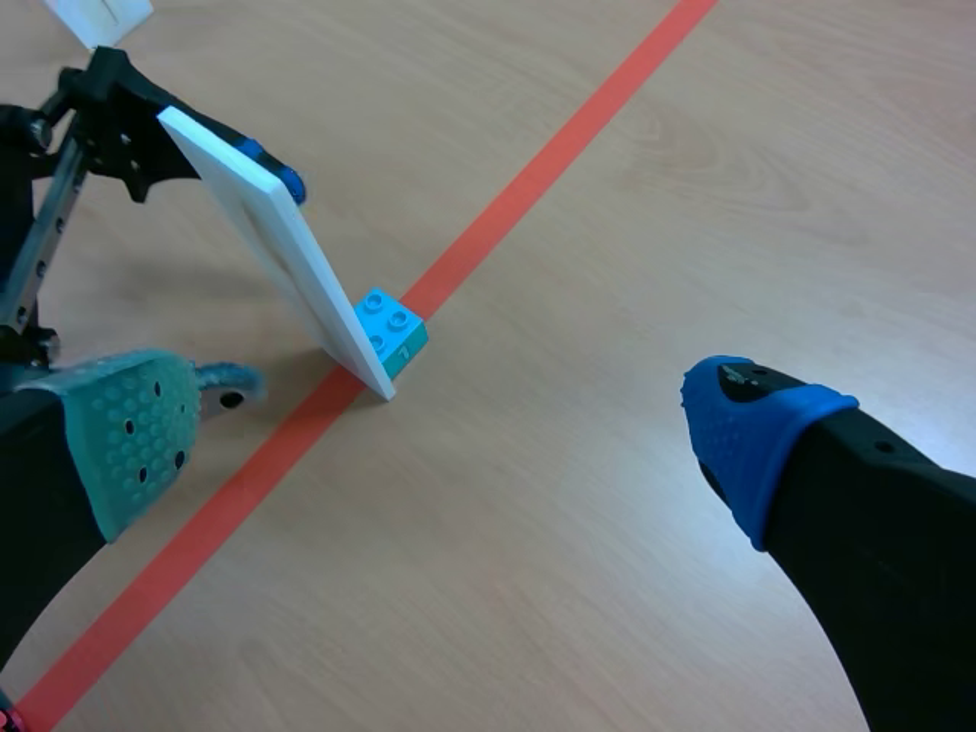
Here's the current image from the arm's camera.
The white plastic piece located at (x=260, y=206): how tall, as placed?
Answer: It stands 14.2 centimetres high.
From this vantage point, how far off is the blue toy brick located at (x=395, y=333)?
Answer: Maybe 28.7 centimetres.
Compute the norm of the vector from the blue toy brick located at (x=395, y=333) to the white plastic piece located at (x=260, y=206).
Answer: About 11.3 centimetres, straight-line.
